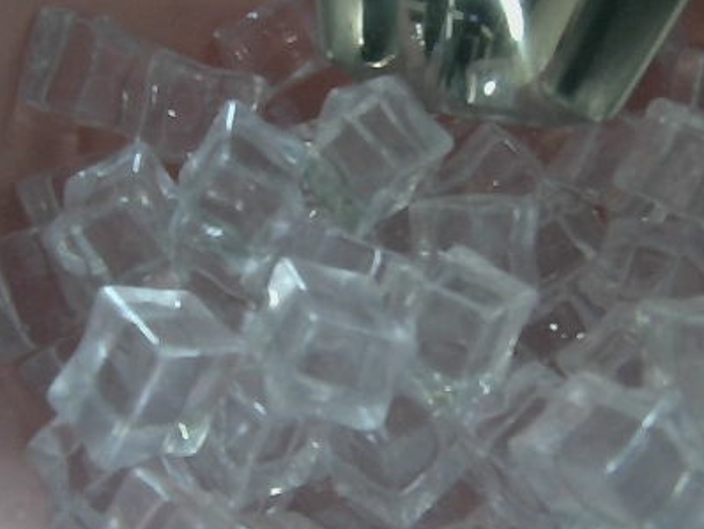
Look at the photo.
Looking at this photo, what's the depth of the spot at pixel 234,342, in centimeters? 14.7 centimeters
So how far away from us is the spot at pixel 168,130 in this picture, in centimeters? 18.8 centimeters
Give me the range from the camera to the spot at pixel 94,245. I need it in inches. 6.1 inches
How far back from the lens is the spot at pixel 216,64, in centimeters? 21.3 centimeters
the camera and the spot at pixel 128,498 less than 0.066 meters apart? no
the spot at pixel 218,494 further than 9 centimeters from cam yes
